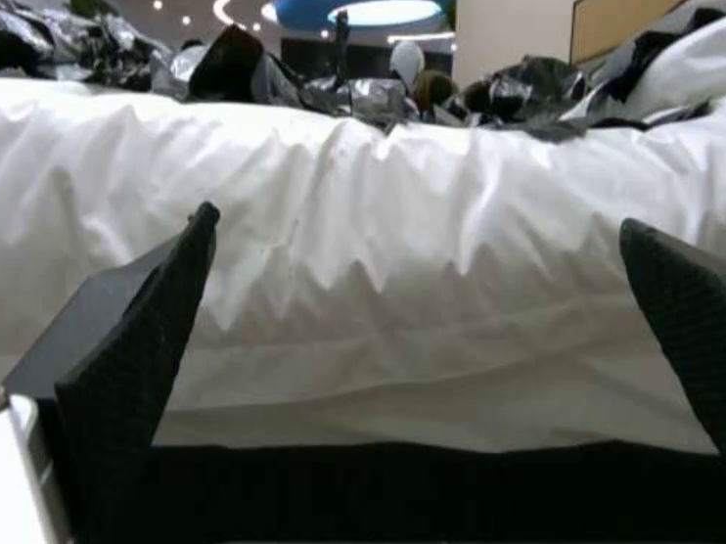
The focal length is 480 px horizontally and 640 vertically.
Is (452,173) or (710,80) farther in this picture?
(710,80)

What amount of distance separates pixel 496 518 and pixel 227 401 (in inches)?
9.82

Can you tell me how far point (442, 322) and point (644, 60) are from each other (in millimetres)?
552

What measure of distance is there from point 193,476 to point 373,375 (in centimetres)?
17.4

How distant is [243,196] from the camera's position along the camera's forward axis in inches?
14.27

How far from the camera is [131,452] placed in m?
0.09

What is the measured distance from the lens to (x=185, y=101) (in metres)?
0.42

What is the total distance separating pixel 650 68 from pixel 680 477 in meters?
0.45

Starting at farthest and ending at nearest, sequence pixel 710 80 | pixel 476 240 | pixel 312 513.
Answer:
pixel 710 80, pixel 312 513, pixel 476 240

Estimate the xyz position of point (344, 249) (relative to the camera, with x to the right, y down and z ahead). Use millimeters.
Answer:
(-12, -13, 343)

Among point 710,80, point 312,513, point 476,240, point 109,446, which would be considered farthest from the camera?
point 710,80

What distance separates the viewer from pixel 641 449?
0.42m

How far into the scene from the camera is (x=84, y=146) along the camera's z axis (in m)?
0.37

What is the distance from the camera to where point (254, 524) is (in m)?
0.43

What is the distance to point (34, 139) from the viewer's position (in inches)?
14.50

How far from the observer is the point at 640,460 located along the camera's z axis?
0.42m

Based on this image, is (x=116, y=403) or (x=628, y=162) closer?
(x=116, y=403)

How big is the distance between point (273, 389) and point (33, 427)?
0.29 metres

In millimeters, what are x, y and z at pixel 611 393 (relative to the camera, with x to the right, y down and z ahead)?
(207, 76, 392)

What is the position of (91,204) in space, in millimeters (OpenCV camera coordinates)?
(-200, -38, 360)

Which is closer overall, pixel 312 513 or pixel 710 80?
pixel 312 513

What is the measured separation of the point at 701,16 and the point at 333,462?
2.246 feet

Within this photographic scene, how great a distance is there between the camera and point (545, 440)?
0.40 metres
